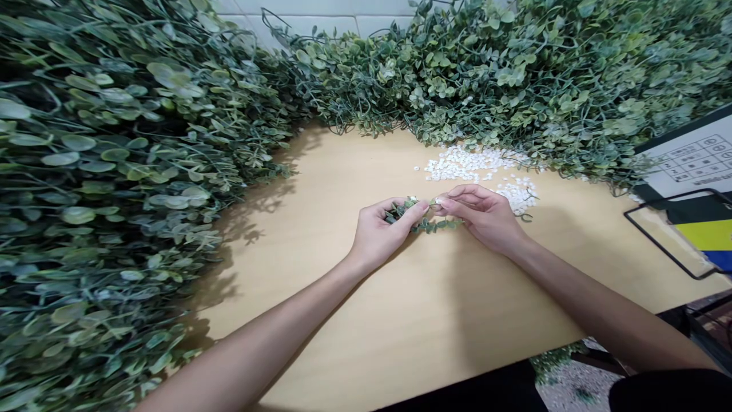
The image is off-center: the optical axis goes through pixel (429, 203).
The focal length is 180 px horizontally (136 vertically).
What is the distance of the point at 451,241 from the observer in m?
0.266

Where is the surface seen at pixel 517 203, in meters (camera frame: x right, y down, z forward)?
(0.145, -0.001, 0.304)

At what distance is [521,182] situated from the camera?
0.325m

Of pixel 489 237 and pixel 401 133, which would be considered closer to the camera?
pixel 489 237

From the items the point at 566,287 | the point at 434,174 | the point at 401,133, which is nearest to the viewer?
the point at 566,287

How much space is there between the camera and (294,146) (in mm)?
338

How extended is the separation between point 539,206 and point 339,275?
12.45 inches

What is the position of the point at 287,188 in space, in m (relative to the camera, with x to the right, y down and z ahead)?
(-0.228, -0.034, 0.297)

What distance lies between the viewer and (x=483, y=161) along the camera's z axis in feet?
1.119

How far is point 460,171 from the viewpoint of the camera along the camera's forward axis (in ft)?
1.073

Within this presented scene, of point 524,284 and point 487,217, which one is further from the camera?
point 524,284

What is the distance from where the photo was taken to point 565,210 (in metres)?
0.307

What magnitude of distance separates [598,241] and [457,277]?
235mm

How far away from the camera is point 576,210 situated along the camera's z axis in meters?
0.309

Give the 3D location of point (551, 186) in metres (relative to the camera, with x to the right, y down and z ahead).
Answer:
(0.221, -0.043, 0.334)

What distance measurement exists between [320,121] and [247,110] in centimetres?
11.3

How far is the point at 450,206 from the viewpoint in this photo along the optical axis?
0.236 m

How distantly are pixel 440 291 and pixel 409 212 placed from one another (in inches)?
5.47

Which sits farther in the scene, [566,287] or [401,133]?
[401,133]

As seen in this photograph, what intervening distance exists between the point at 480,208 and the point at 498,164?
0.139 metres

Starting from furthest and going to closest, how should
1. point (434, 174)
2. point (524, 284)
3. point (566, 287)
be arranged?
point (434, 174), point (524, 284), point (566, 287)

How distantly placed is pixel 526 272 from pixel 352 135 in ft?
1.380

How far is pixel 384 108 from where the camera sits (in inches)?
13.93
